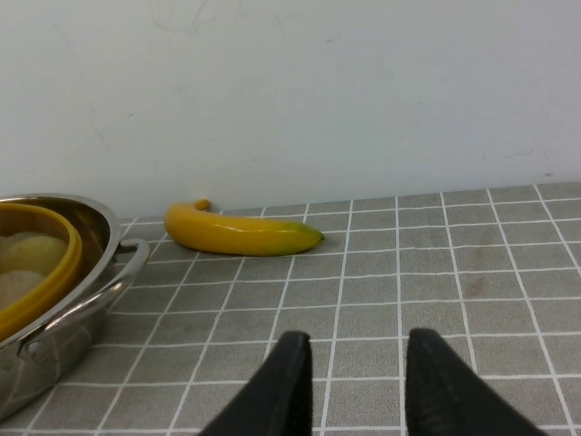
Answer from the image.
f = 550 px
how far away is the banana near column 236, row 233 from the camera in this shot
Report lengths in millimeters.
The depth of the banana near column 236, row 233 is 458 mm.

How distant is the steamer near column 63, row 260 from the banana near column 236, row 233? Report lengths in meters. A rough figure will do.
The direct distance between the banana near column 236, row 233 and the steamer near column 63, row 260 works out to 0.13 m.

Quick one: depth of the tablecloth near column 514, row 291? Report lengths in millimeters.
The camera is separated from the tablecloth near column 514, row 291 by 377 mm.

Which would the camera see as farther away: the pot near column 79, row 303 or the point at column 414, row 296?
Between the point at column 414, row 296 and the pot near column 79, row 303, the one that lies farther from the camera is the point at column 414, row 296.

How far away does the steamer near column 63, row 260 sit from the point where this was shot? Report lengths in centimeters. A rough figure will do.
From the lens, the steamer near column 63, row 260 is about 37 cm away.

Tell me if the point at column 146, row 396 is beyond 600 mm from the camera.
Nope.

